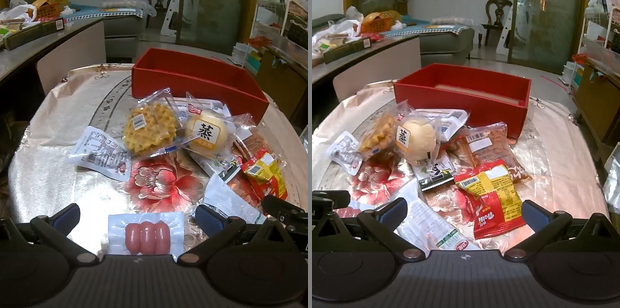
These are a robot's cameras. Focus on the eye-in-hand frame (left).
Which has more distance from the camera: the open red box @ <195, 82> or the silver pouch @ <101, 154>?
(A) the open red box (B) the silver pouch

(A)

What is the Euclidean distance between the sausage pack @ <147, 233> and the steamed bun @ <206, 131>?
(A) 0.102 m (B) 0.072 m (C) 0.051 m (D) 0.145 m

(D)

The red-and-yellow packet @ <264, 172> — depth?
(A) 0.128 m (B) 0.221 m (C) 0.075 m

(B)

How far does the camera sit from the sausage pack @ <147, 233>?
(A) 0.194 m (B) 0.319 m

(A)

